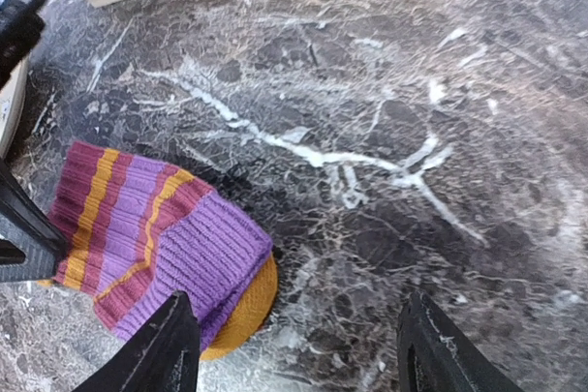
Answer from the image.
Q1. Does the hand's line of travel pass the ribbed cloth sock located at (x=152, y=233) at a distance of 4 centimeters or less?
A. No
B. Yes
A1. A

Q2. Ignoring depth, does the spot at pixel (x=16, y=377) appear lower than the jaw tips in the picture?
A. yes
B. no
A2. A

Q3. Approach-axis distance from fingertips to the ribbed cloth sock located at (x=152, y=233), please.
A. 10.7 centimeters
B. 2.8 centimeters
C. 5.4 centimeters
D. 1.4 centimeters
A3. C

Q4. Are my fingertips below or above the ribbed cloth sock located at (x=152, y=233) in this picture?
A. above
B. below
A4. B

